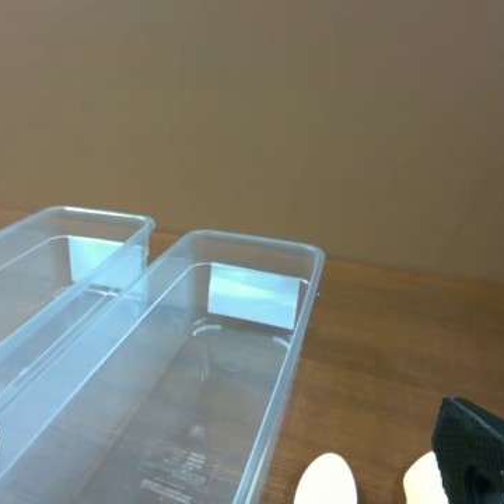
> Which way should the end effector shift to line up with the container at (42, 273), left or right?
Left, I think.
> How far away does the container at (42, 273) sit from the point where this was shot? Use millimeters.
Roughly 498 mm.
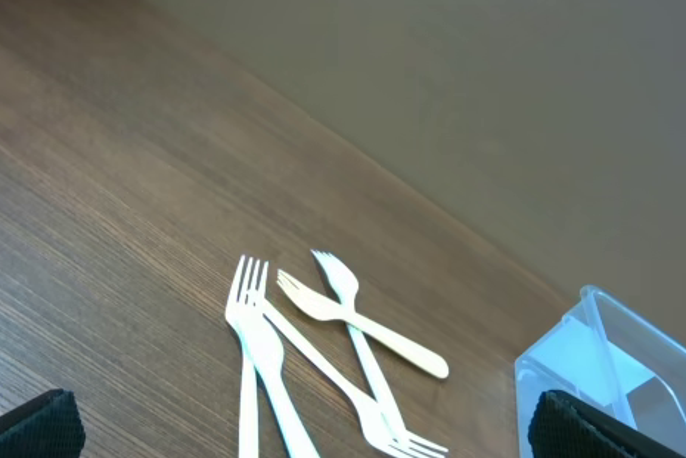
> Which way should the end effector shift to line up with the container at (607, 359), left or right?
Right, I think.
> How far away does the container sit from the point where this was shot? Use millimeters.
Roughly 329 mm.
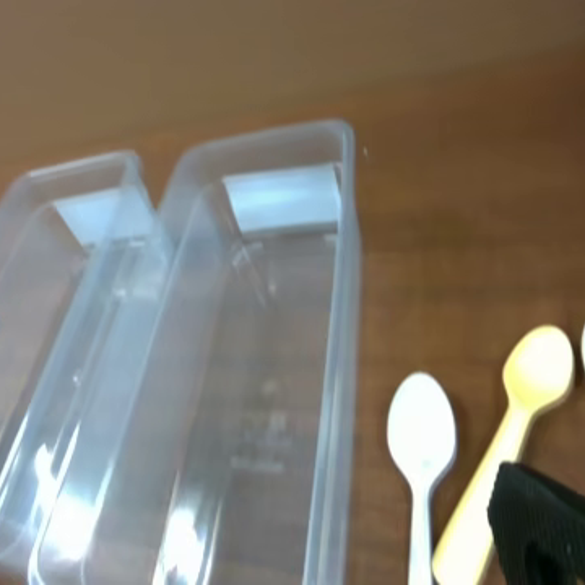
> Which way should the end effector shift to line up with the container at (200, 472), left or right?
Left, I think.
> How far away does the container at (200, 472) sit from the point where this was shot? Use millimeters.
Roughly 340 mm.
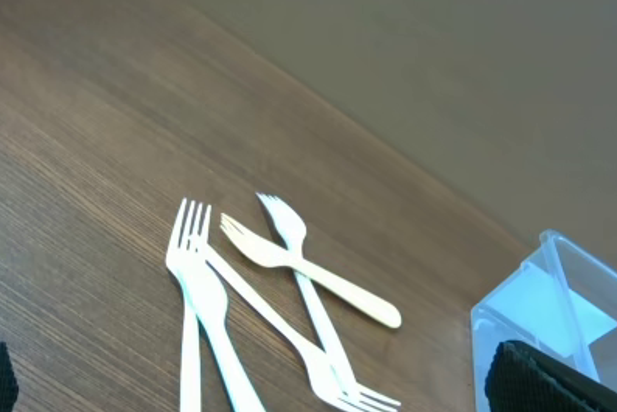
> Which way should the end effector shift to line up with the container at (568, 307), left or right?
Right, I think.
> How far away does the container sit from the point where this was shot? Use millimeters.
Roughly 332 mm.
